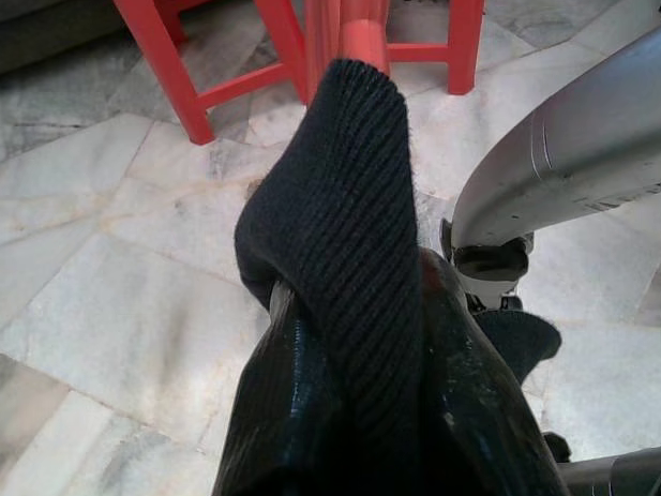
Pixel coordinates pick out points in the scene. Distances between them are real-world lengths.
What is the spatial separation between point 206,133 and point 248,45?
286 millimetres

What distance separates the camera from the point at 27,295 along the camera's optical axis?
955mm

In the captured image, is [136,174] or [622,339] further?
[136,174]

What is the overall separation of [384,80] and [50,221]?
1154mm

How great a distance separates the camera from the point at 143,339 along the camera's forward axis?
88.5 cm

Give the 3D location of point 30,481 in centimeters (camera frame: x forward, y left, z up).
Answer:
(82.8, 57.3, -44.6)

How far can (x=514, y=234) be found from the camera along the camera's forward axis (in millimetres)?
422

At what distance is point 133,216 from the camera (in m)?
0.978

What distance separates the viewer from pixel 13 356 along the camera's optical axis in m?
0.915

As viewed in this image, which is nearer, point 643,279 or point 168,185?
point 643,279

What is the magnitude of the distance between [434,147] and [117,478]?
35.59 inches

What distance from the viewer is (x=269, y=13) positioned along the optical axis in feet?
2.772

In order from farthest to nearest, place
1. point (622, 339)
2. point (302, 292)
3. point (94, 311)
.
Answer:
point (94, 311) > point (622, 339) > point (302, 292)

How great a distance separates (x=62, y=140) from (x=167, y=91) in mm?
380

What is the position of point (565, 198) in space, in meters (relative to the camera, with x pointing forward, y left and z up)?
(0.342, -0.186, 0.039)

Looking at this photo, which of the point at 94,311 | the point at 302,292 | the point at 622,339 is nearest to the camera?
the point at 302,292

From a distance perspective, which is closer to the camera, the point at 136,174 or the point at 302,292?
the point at 302,292

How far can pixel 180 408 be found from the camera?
82.9 cm

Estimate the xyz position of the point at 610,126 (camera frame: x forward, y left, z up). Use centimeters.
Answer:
(28.2, -18.4, 8.0)

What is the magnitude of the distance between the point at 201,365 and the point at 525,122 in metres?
0.727

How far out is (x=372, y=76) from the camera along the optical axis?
0.198 feet

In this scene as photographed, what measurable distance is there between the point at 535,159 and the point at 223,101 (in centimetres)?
77.3

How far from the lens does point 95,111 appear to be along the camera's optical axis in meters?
1.087
